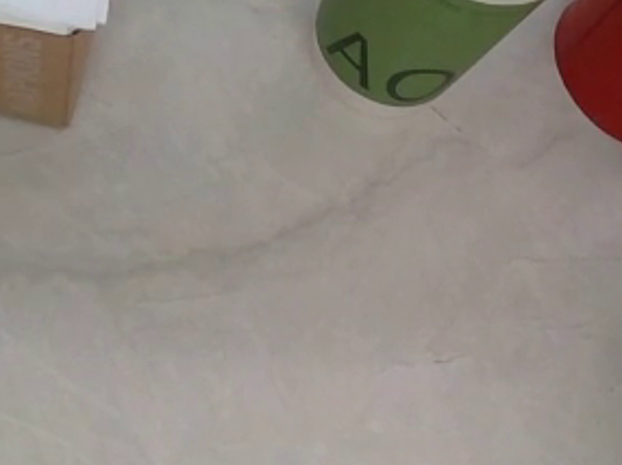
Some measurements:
> Which is more close to camera, point 327,111 or point 77,274?
Looks like point 77,274.
> Quick one: depth of point 31,237?
About 31.0cm from the camera.
> Estimate the distance from the camera to point 433,140.
38.2cm, roughly.
> What's the 3D distance point 77,274 to point 594,101?
Around 25.3cm.
> What is the depth value of point 594,101?
41.0cm.
> Point 525,318 and point 433,140: distance?
Somewhere around 8.8cm.
> Can you estimate how far point 31,237 is from point 327,111?
~13.5cm
